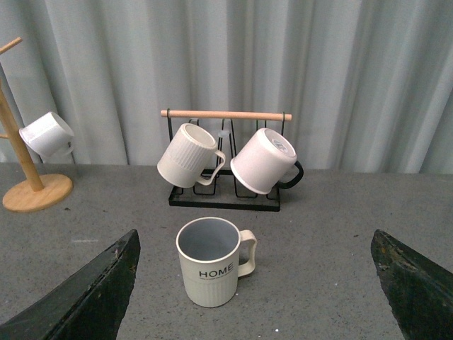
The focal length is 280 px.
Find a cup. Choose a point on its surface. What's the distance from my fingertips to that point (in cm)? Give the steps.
Where the fingertips would meet: at (249, 236), depth ≈ 10.0 cm
Cup: at (211, 261), depth ≈ 33.4 cm
Ahead = object depth − fingertip depth = 33.4 − 10.0 = 23.4 cm
Right of the fingertips ≈ -2.6 cm
Down from the fingertips ≈ 8.2 cm
Total distance = √(ahead² + right² + down²) = √(23.4² + (-2.6)² + 8.2²) = 24.9 cm
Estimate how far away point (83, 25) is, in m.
0.548
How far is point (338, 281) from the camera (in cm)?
41.8
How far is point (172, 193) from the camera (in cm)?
59.6
